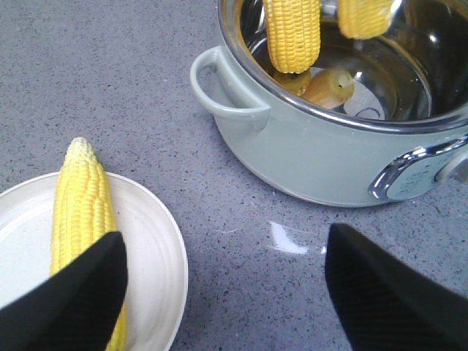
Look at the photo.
(1) Looking at this shot, are the fingertips on the left side of the plate located at (156, 255)? Return JSON.
Solution: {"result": false}
(2) Toward which side of the frame must the plate located at (156, 255) be moved to get to the cob? Say left or right. Return JSON.
Solution: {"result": "right"}
(3) Would the pot located at (382, 149) remain out of reach after the fingertips travel 200 millimeters straight toward it? Return JSON.
Solution: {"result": false}
